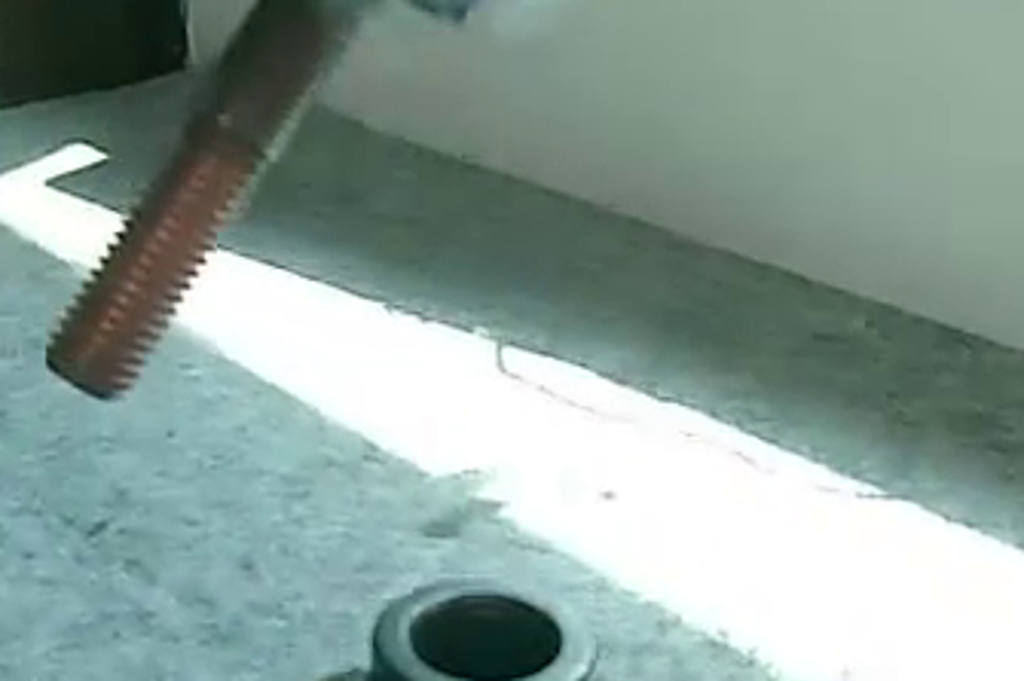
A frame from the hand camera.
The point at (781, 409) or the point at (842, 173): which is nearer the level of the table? the point at (781, 409)
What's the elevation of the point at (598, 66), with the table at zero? roughly 58 mm
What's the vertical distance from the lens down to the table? roughly 217 mm
